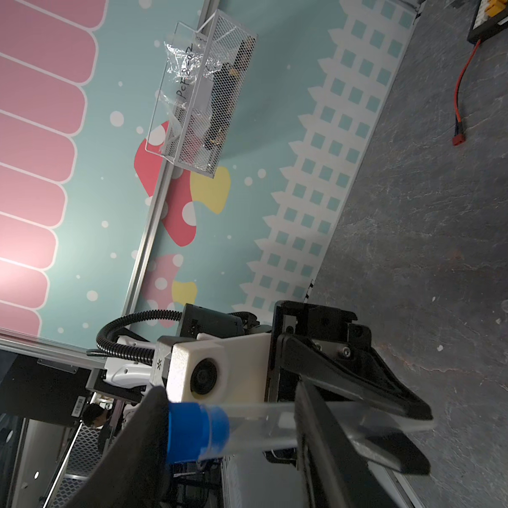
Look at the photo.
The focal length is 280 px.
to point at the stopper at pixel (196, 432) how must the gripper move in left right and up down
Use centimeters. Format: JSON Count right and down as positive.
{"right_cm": -1.1, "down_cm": 0.4}
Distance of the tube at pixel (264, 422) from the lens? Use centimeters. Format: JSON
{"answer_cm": 10.6}
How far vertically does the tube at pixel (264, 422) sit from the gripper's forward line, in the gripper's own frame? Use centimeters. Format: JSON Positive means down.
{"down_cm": 1.5}
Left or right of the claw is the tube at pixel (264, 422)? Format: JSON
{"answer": "right"}
